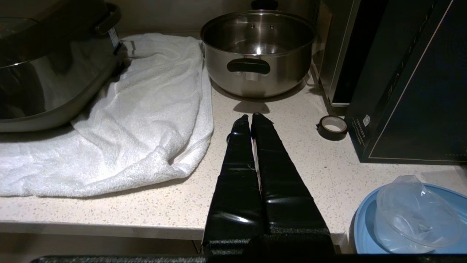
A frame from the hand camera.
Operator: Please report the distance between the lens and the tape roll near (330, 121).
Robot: 447 millimeters
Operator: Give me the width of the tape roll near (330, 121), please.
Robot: 51 millimeters
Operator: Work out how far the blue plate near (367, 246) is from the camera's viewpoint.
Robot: 285 millimeters
